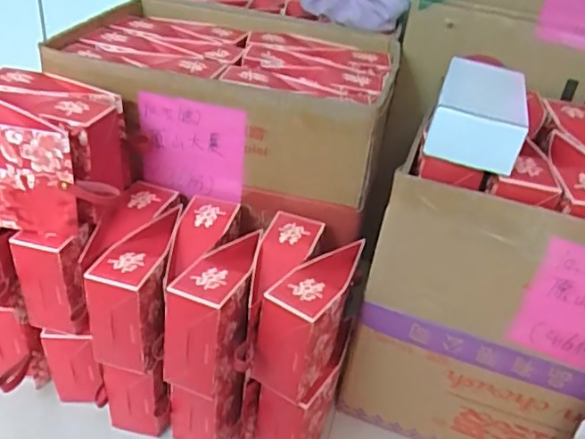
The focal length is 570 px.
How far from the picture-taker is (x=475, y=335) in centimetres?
69.3

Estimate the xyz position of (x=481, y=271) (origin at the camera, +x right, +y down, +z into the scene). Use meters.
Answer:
(0.214, 0.059, 0.644)

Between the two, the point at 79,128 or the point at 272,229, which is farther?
the point at 272,229

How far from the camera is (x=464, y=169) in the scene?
25.03 inches

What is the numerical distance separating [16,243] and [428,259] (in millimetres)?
497

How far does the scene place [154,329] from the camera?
27.39 inches

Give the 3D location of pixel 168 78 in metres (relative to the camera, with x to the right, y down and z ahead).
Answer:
(-0.158, -0.180, 0.725)

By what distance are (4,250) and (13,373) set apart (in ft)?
0.615

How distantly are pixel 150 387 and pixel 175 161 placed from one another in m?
0.312

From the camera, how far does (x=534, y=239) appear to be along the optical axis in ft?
2.006

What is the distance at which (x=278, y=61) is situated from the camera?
85.0 centimetres

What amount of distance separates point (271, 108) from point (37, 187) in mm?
298

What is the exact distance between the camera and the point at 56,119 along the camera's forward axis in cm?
66.4

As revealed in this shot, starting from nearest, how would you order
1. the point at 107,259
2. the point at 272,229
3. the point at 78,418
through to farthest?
the point at 107,259
the point at 272,229
the point at 78,418

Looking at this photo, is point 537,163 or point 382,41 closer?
point 537,163

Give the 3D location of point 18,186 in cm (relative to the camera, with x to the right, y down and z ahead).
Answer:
(-32.5, -4.0, 67.2)

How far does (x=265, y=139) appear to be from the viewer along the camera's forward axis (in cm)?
74.4

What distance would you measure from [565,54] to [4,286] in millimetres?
936

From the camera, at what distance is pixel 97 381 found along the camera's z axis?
0.787 meters

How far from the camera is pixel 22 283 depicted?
2.377ft

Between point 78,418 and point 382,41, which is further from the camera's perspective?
point 382,41

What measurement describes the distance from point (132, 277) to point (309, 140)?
286 millimetres

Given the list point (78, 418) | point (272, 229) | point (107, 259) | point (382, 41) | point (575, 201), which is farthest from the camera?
point (382, 41)
